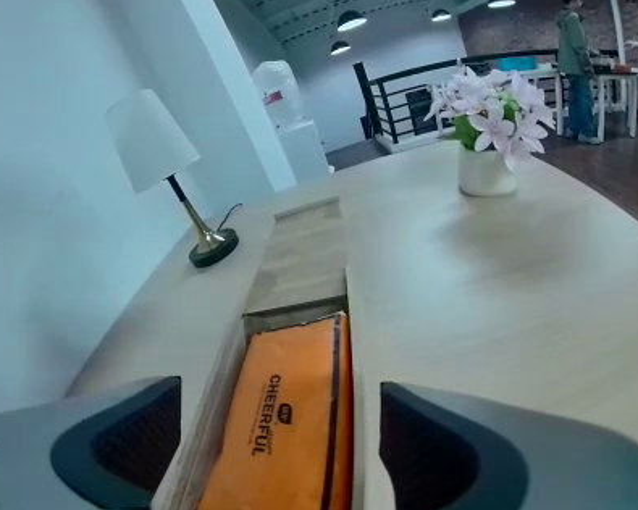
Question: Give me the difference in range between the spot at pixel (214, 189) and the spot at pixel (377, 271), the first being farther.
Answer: 71.1 centimeters

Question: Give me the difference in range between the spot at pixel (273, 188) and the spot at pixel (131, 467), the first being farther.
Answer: 102.8 centimeters

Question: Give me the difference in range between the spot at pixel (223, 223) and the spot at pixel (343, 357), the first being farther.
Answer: 53.5 centimeters

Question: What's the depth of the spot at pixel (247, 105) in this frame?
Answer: 101.4 centimeters

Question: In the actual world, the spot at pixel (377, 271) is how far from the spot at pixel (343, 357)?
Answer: 18.9 centimeters

